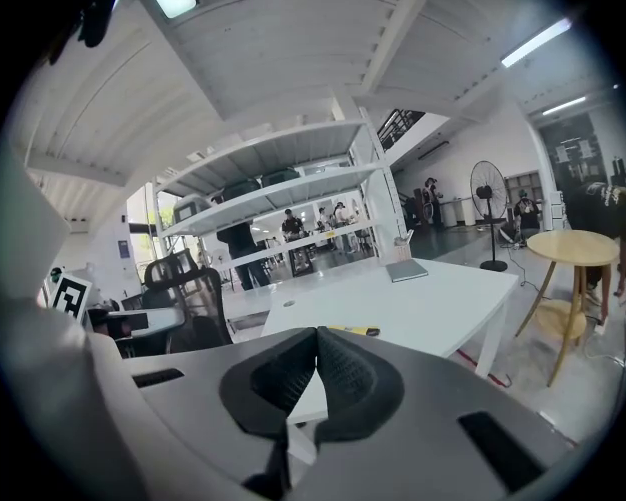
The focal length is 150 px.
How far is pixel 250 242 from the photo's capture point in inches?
80.22

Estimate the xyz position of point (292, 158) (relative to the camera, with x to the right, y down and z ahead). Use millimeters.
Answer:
(-229, -1019, 1526)

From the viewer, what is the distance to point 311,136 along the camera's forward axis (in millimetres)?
1196

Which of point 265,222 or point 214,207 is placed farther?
point 265,222

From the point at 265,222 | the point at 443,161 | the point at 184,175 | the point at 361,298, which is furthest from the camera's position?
the point at 265,222

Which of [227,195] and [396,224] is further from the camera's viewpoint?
[396,224]

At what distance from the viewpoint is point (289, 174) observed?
1.207 meters

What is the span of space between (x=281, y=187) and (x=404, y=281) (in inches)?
39.50

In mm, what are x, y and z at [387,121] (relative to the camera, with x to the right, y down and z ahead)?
(2573, -4534, 4041)

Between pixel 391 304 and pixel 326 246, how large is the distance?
6423 millimetres

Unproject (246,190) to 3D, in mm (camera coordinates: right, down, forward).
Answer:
(-573, -518, 1202)

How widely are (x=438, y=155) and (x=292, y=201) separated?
5176 millimetres

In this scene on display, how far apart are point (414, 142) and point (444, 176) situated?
56.83 inches

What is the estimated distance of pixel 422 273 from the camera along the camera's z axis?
0.555m

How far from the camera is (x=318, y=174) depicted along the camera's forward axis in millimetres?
1099

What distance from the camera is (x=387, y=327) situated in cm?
34.9

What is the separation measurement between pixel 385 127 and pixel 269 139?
5694 mm

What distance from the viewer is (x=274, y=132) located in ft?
3.445

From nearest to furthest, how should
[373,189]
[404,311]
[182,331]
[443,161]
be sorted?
[404,311] → [182,331] → [373,189] → [443,161]

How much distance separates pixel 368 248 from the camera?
4.998 meters

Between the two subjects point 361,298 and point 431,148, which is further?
point 431,148

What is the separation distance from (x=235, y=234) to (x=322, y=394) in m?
2.052

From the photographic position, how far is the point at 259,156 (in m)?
1.277
